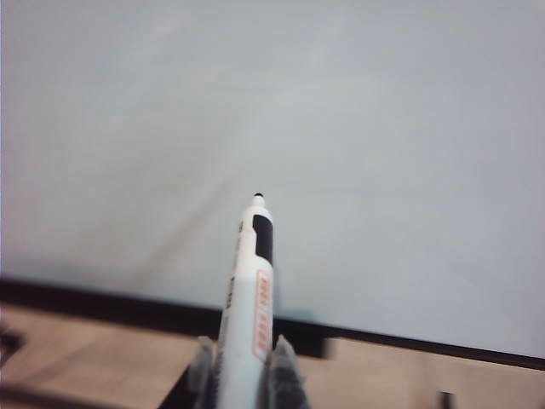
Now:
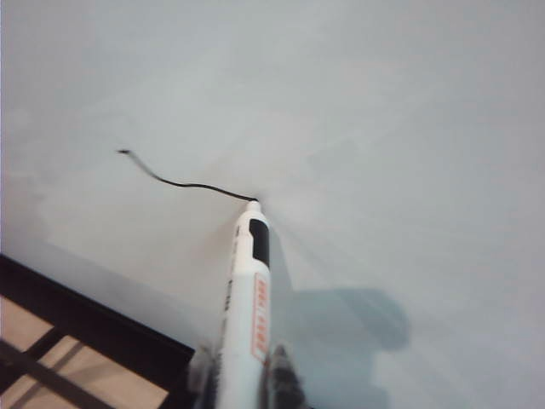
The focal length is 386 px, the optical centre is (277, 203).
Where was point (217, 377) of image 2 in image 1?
on the gripper
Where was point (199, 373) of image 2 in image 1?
on the gripper
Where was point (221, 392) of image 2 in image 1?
on the gripper
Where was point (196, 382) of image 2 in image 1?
on the gripper
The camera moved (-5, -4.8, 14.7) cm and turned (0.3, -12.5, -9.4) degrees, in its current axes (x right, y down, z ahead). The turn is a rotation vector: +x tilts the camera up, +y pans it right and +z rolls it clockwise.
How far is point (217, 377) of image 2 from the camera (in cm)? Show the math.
Match in image 1: it moves with the camera, so can't triangulate
Depth by eye ≈ 8.9 cm
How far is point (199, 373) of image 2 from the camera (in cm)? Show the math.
Match in image 1: it moves with the camera, so can't triangulate
Depth by eye ≈ 8.5 cm
